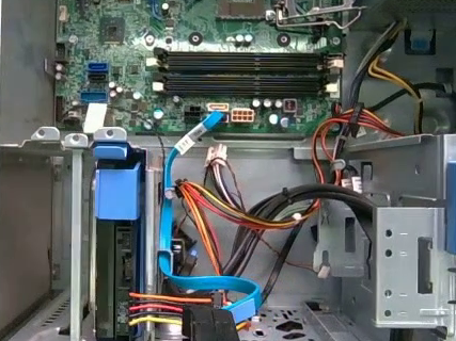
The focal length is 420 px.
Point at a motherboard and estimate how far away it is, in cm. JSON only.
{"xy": [202, 6], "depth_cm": 36.2}
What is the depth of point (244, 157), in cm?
36.9
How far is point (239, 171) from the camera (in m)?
0.369
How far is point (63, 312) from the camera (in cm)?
29.1
